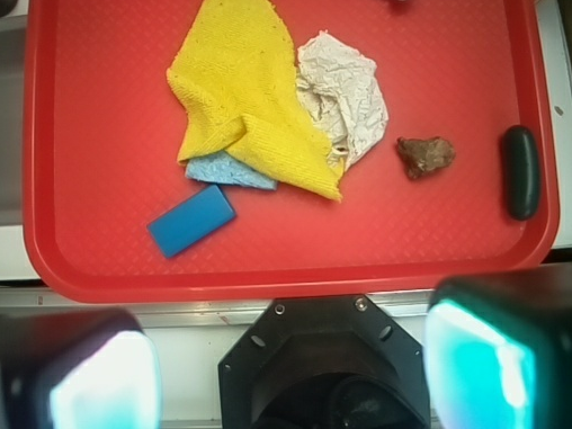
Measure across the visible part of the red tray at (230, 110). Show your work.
Actual span ≈ 41.0 cm
Opposite edges: (25, 117), (546, 100)
Apparent span = √((546 − 25)² + (117 − 100)²) = 521 px
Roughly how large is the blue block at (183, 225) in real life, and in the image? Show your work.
Actual span ≈ 6.1 cm
Opposite edges: (157, 242), (226, 199)
Apparent span = √((226 − 157)² + (242 − 199)²) = 81 px
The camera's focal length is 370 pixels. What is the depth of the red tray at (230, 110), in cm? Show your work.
Depth = focal length × actual span ÷ apparent span = 370 × 41.0 ÷ 521 = 29.1 cm
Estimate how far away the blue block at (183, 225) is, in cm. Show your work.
Depth = focal length × actual span ÷ apparent span = 370 × 6.1 ÷ 81 = 27.9 cm
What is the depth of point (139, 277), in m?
0.281
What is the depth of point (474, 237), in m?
0.291
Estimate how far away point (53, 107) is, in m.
0.290
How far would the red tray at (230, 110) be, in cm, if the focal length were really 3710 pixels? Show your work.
Depth = focal length × actual span ÷ apparent span = 3710 × 41.0 ÷ 521 = 292.0 cm
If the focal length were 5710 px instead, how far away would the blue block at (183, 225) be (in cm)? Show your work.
Depth = focal length × actual span ÷ apparent span = 5710 × 6.1 ÷ 81 = 430.0 cm
